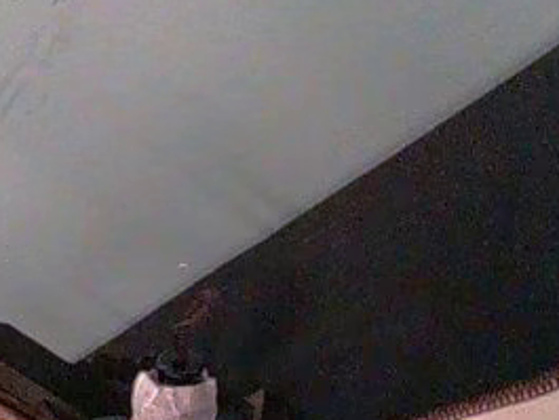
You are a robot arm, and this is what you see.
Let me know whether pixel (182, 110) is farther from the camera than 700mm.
no
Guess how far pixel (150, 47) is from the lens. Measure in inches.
15.2in
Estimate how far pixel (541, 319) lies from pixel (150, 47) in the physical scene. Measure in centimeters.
20.6cm
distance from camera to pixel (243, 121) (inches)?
16.3in
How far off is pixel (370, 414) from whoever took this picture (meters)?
0.324m
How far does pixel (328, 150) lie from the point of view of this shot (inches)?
16.7in
